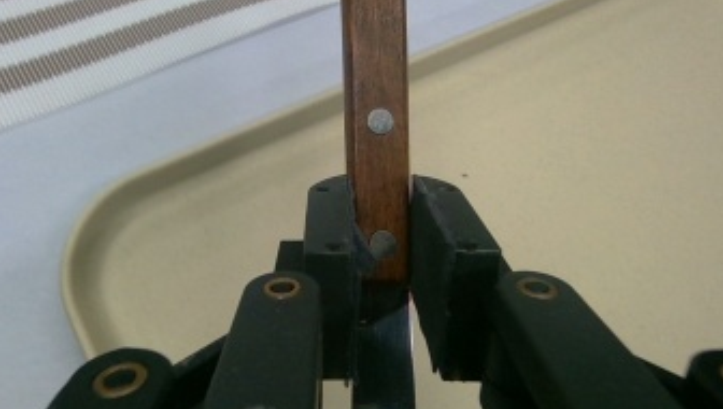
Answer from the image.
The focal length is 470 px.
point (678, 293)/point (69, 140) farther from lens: Point (678, 293)
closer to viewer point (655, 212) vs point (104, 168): Point (104, 168)
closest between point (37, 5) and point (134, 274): Point (134, 274)
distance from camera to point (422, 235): 3.6 inches
